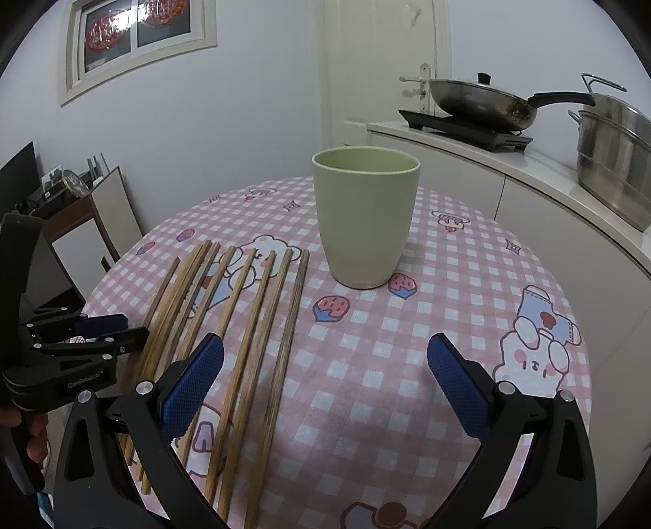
From the lens, the green cup is about 16.0cm away.
The breadth of the green cup is about 6.9cm.
